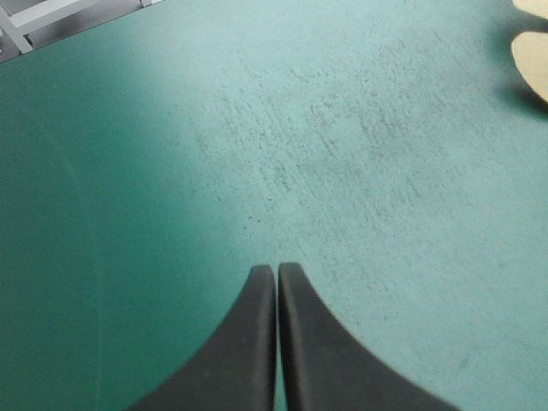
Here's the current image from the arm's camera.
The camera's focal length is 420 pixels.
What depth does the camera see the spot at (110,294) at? 447 mm
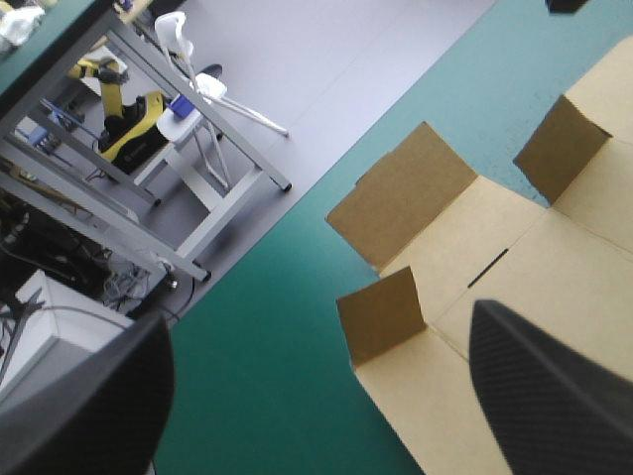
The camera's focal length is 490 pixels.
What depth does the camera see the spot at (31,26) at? 2045 mm
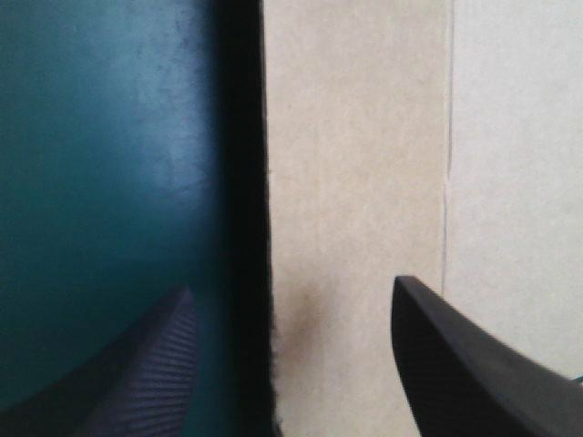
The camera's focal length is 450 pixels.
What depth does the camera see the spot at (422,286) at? 109 mm
